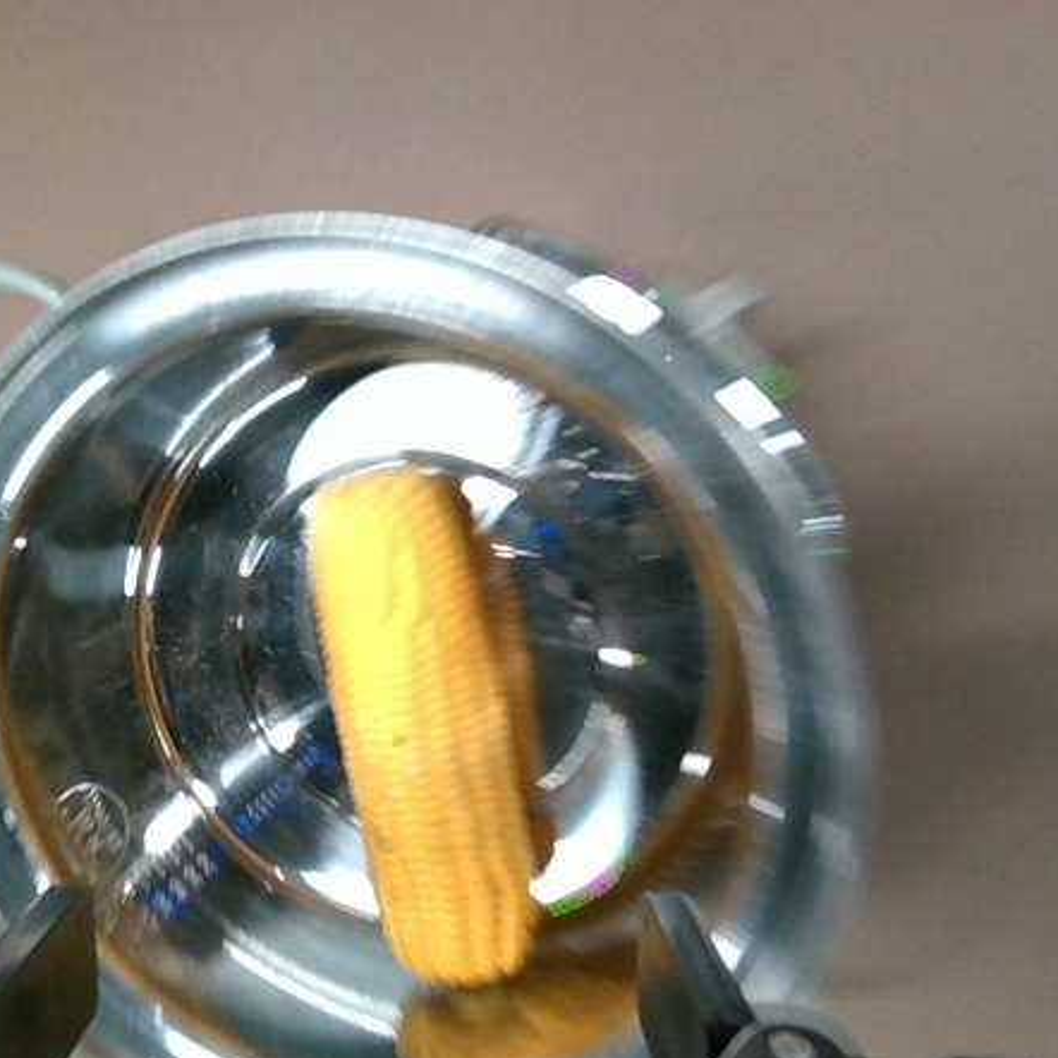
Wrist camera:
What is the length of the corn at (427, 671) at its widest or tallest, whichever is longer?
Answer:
13.2 cm.
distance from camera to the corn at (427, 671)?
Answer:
22.4 cm.
